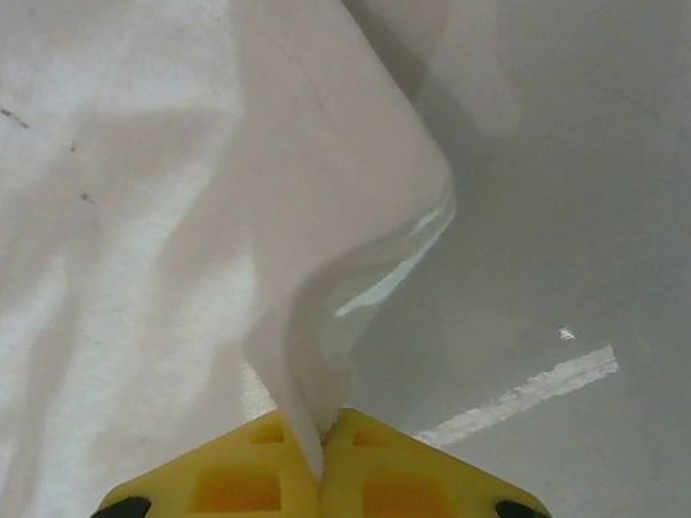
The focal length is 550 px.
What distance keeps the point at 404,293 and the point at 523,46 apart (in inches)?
2.13

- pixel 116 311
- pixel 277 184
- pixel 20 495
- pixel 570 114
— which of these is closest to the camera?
pixel 570 114

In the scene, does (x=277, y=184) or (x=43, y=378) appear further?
(x=43, y=378)

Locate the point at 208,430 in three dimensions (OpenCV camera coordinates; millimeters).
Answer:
(-40, 50, 158)

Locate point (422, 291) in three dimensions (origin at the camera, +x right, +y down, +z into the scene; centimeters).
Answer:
(1.7, 0.7, 11.9)

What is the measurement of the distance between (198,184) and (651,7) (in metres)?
0.096

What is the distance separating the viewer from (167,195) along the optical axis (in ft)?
0.439

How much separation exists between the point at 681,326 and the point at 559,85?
0.050 metres

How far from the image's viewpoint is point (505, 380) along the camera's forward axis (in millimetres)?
120

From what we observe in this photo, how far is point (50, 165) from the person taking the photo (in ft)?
0.473

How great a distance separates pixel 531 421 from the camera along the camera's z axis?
121 mm

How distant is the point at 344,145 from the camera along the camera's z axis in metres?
0.112

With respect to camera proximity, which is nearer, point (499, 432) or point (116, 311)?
point (499, 432)

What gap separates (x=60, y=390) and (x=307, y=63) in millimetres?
138

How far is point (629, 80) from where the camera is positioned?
93mm

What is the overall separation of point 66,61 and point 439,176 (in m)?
0.097

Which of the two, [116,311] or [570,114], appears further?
[116,311]

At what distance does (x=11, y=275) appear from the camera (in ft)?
0.543

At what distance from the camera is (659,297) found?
0.103m

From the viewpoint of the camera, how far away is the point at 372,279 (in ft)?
0.385

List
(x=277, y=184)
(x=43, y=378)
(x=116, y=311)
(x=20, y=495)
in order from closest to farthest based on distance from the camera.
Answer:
(x=277, y=184) → (x=116, y=311) → (x=43, y=378) → (x=20, y=495)

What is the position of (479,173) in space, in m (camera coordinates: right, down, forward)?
(0.026, -0.016, 0.106)

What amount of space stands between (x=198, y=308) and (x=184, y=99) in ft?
0.176
